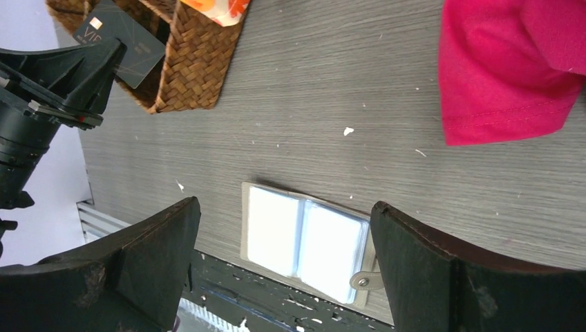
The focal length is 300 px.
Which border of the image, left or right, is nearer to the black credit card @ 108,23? Left.
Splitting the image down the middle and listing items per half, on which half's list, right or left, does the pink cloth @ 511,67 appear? Right.
